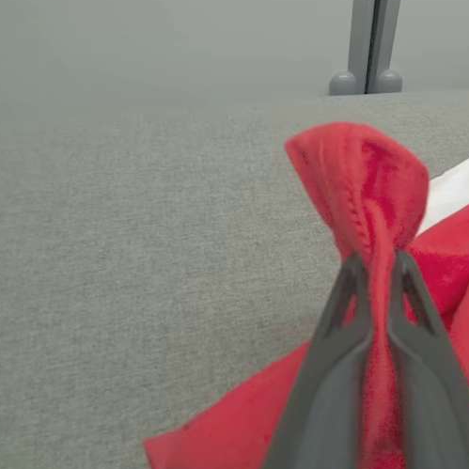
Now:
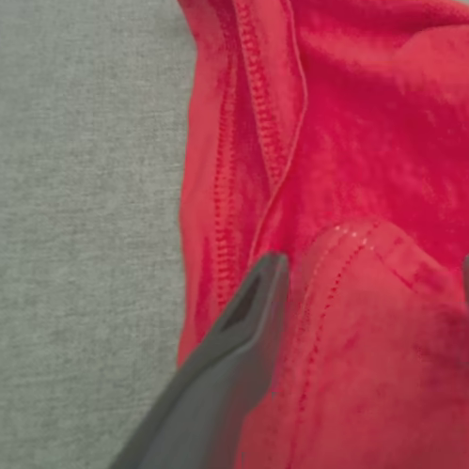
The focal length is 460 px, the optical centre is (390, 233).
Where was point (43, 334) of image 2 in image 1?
[66, 341]
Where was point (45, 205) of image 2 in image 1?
[65, 271]
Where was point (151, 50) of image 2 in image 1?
[134, 182]
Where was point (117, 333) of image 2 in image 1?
[115, 336]
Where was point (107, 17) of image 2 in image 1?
[103, 166]
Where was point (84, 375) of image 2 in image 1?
[94, 360]
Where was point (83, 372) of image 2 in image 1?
[93, 359]
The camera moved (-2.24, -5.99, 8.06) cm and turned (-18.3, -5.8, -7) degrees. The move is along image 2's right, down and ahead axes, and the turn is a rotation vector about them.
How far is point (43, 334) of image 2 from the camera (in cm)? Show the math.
In image 1: (66, 341)
Lens distortion: too large to triangulate
Depth: about 11.9 cm
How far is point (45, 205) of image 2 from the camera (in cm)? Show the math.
In image 1: (65, 271)
Lens distortion: too large to triangulate
Depth: about 13.6 cm
